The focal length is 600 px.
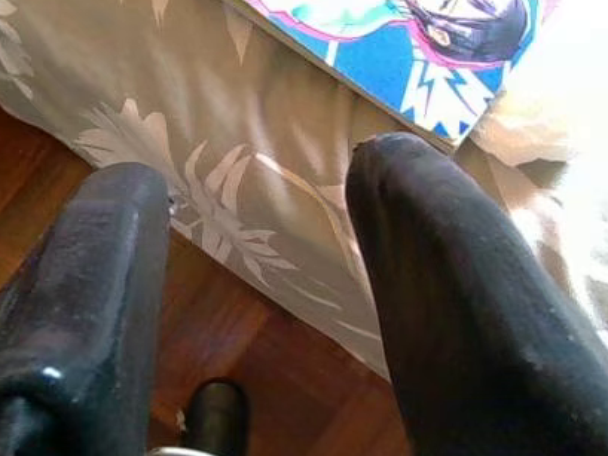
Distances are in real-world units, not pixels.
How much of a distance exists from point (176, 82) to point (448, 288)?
9.46 inches

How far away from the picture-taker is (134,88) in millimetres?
290

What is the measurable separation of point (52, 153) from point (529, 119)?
0.595m

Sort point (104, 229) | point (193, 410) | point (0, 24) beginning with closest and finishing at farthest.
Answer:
point (104, 229) → point (0, 24) → point (193, 410)

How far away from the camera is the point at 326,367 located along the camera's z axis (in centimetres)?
67.9

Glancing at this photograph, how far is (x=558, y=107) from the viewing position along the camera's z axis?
0.861ft

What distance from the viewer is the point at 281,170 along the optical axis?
280mm

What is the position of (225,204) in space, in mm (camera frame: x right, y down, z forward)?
(-42, -13, 310)

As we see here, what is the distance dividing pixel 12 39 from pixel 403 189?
0.955 feet

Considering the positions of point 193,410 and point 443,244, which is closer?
point 443,244

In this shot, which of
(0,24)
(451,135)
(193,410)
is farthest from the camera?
(193,410)

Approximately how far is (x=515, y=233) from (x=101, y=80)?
10.51 inches

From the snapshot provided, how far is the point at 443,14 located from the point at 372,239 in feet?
0.630

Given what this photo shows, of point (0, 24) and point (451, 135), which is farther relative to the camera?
point (0, 24)

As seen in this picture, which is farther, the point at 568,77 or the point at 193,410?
the point at 193,410

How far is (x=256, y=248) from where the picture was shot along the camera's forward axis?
35.9cm

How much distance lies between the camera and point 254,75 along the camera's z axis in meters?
0.270

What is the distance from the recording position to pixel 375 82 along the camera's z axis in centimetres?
25.2

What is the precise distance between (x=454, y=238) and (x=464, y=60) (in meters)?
0.204

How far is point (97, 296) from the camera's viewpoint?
0.062 meters

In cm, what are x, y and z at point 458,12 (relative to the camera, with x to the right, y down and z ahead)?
(6.4, -9.0, 25.7)

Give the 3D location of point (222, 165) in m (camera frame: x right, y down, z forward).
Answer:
(-0.041, -0.031, 0.290)

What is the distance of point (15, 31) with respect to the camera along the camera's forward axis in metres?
0.298
